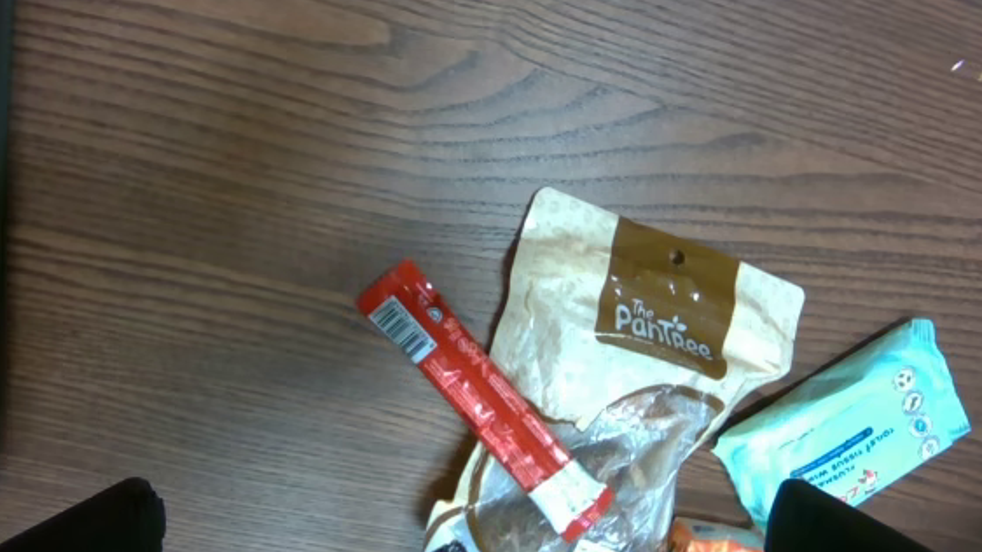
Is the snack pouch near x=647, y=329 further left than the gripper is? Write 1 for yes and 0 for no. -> 0
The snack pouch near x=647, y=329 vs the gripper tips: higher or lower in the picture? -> higher
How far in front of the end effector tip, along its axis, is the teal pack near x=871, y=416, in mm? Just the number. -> 169
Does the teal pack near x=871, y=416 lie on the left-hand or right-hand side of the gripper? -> right
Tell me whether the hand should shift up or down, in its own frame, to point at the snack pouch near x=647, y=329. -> down
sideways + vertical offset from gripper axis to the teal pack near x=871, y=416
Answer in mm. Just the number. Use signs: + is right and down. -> 216, 106
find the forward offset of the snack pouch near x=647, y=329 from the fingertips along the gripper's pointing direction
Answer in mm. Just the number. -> 164
